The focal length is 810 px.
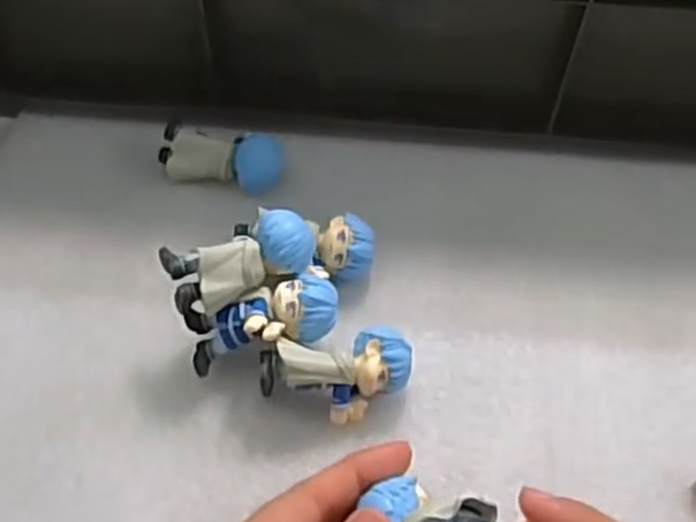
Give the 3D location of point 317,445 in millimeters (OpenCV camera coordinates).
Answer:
(-13, 74, 354)

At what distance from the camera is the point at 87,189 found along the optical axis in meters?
0.42

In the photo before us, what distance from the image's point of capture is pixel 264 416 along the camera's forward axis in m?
0.36

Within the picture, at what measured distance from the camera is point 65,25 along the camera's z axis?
39.4cm

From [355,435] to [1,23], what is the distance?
0.861 ft

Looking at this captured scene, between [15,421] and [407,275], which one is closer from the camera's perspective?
[15,421]

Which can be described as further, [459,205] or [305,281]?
[459,205]

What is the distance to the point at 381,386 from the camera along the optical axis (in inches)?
13.63

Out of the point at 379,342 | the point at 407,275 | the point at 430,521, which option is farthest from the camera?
the point at 407,275

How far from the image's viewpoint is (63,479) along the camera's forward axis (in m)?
0.34

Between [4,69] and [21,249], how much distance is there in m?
0.10

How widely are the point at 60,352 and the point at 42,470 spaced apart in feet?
0.17

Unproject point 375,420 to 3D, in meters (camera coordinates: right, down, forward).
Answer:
(0.011, 0.064, 0.358)

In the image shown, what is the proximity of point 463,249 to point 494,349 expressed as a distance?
0.05m

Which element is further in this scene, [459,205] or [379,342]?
[459,205]

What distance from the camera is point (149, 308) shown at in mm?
384

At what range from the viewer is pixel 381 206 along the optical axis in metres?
0.41

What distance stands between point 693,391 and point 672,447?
0.03m

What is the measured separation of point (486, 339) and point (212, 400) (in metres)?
0.12

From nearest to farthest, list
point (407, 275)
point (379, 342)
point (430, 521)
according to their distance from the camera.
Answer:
1. point (430, 521)
2. point (379, 342)
3. point (407, 275)

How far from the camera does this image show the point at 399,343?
34.9 centimetres

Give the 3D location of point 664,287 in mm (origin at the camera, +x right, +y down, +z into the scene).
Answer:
(150, 11, 392)

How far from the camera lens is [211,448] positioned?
1.155 feet
